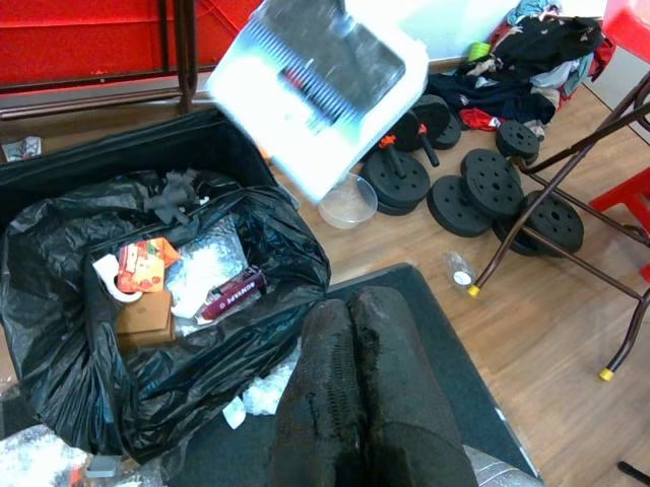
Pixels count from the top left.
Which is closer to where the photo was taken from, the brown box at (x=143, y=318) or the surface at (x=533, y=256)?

Between the brown box at (x=143, y=318) and the surface at (x=533, y=256), the one that comes first in depth is the brown box at (x=143, y=318).

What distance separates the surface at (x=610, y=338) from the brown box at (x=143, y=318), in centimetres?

The surface at (x=610, y=338) and the brown box at (x=143, y=318) are 122.0 centimetres apart.

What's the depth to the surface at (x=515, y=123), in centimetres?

In this image, the depth of the surface at (x=515, y=123) is roughly 153.8 centimetres.

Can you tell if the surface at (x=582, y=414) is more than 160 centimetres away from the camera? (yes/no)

No

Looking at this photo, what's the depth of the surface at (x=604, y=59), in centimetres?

From the viewpoint of this photo, the surface at (x=604, y=59) is 159.5 centimetres away.

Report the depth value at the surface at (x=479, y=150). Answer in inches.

From the viewpoint of this photo, the surface at (x=479, y=150) is 55.5 inches away.

